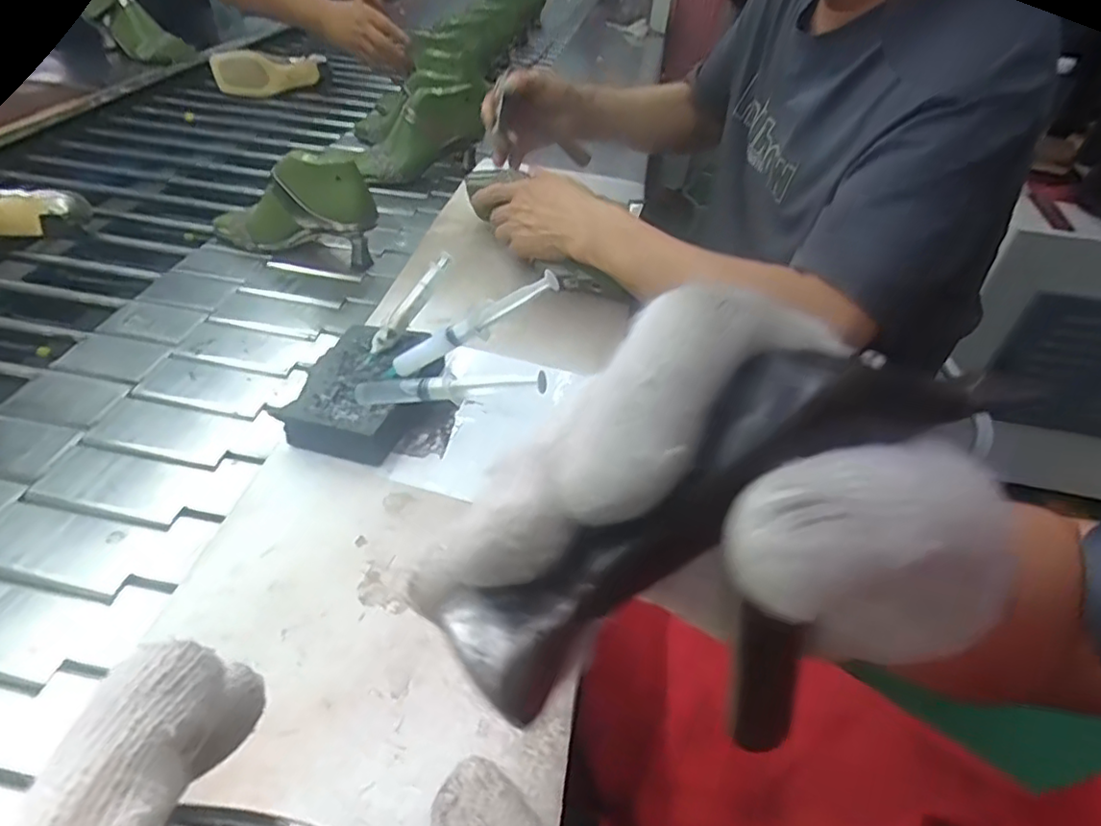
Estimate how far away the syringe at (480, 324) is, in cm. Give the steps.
Endpoints: (385, 376), (557, 276)
Actual span ≈ 14.6 cm
Span in pixels = √((557 − 385)² + (376 − 276)²) = 199 px
Focal length ≈ 630 px
Distance from the camera = focal length × actual span ÷ span in pixels = 630 × 14.6 ÷ 199 = 46.2 cm
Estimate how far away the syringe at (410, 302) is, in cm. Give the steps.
Endpoints: (451, 257), (371, 355)
Actual span ≈ 10.6 cm
Span in pixels = √((451 − 371)² + (355 − 257)²) = 127 px
Distance from the camera = focal length × actual span ÷ span in pixels = 630 × 10.6 ÷ 127 = 52.6 cm
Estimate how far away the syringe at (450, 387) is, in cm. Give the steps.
Endpoints: (353, 394), (547, 383)
Actual span ≈ 13.8 cm
Span in pixels = √((547 − 353)² + (394 − 383)²) = 194 px
Distance from the camera = focal length × actual span ÷ span in pixels = 630 × 13.8 ÷ 194 = 44.8 cm
